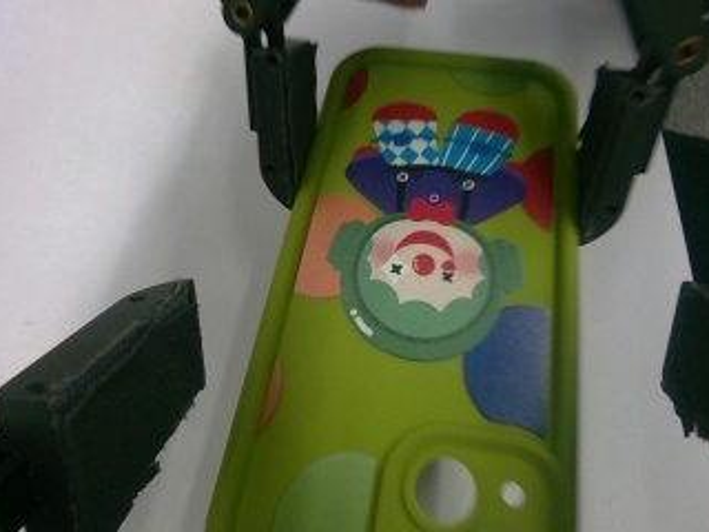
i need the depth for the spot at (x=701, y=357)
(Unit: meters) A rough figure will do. 0.07
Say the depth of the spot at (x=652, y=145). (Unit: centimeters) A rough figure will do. 9
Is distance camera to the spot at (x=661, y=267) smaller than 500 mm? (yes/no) Yes
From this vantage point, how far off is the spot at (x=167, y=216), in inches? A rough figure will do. 8
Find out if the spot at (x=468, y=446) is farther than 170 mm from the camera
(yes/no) No
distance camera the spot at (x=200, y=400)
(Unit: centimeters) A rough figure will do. 17
